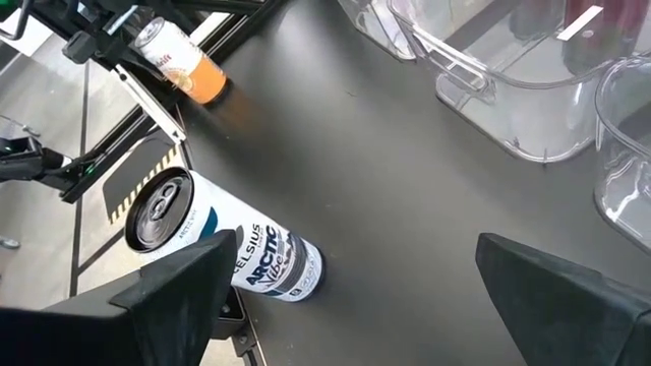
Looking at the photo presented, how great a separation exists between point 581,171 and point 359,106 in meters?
0.216

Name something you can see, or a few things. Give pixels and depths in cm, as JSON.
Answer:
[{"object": "can", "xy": [185, 59], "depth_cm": 47.2}]

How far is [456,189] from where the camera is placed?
276 mm

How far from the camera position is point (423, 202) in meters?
0.285

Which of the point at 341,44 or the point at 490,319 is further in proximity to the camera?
the point at 341,44

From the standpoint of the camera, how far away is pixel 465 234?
25.7 centimetres

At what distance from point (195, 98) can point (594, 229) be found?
52.0 centimetres

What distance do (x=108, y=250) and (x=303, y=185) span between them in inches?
85.21

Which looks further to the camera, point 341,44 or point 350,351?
point 341,44

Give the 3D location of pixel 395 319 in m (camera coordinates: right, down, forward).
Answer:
(0.053, 0.104, 0.255)

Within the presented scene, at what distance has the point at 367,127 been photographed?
0.353 metres

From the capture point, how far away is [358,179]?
12.94 inches

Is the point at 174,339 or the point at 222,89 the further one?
the point at 222,89

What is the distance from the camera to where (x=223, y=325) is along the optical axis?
0.979ft

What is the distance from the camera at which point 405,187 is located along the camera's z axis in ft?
0.985

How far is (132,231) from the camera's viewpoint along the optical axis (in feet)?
0.642

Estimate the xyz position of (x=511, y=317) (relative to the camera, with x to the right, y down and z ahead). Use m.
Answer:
(0.051, 0.036, 0.090)

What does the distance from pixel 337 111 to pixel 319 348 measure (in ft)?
0.819
